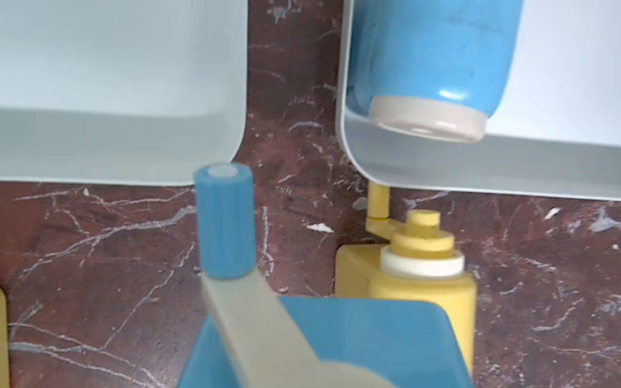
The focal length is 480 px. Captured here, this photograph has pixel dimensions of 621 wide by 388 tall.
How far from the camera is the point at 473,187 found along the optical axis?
231 millimetres

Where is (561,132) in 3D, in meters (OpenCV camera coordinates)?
(0.148, -0.034, 0.281)

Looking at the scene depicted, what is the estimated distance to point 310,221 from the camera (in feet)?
0.851

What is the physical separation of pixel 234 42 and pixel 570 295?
0.802 feet

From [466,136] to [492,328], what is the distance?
14.8 cm

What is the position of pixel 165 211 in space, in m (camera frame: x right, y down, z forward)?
(-0.073, 0.009, 0.245)

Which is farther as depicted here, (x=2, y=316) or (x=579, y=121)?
(x=579, y=121)

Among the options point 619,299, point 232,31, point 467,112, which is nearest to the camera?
point 467,112

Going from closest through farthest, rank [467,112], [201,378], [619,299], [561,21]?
1. [201,378]
2. [467,112]
3. [561,21]
4. [619,299]

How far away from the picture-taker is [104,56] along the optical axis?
0.758 ft

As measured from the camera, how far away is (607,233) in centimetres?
29.7

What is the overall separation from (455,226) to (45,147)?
214 mm

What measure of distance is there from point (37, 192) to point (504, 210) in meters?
0.250

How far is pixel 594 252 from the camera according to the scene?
0.296m

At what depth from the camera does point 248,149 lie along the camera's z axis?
0.819 ft

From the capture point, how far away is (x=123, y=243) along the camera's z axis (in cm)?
24.2

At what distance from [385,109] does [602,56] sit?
0.174 metres

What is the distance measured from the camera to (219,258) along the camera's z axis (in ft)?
0.301

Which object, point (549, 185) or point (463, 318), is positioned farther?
point (549, 185)

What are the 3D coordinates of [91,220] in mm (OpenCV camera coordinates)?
(-107, 13, 239)

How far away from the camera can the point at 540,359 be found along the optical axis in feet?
0.967

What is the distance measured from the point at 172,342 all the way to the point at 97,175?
0.095 m

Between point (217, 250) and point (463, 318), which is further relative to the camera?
point (463, 318)
